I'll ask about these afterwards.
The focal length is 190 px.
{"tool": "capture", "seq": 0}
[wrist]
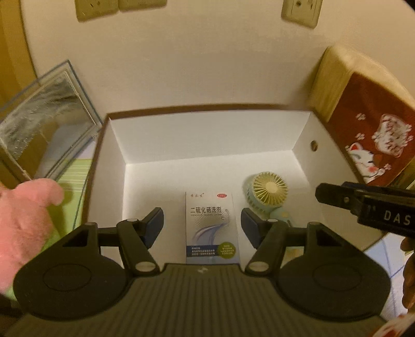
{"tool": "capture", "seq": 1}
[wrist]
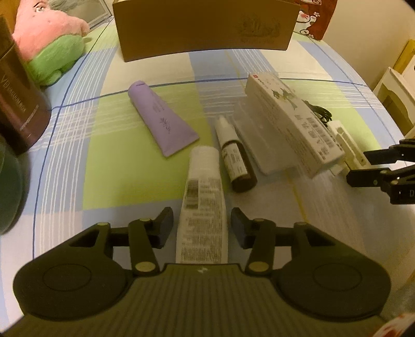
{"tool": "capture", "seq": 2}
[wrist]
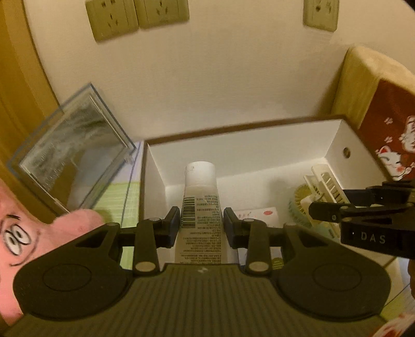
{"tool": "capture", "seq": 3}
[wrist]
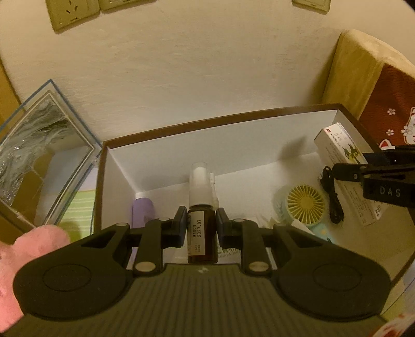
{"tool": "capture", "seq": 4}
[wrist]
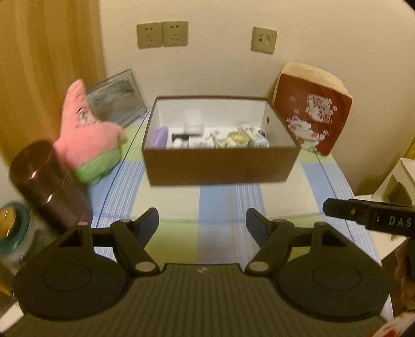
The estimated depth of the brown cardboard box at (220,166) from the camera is 0.413 m.
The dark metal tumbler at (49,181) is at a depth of 0.244 m.
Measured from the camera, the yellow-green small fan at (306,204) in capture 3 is 0.231 m away.
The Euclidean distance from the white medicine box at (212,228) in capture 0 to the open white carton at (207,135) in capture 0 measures 0.150 m.
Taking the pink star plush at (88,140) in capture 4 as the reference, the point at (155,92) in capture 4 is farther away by 0.300 m.
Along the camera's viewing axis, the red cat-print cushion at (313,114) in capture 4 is 0.491 m out.
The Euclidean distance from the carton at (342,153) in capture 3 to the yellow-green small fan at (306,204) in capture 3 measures 0.089 m.
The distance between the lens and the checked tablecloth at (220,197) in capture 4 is 0.438 m.
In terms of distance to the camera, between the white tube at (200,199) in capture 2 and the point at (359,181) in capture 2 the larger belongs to the point at (359,181) in capture 2.
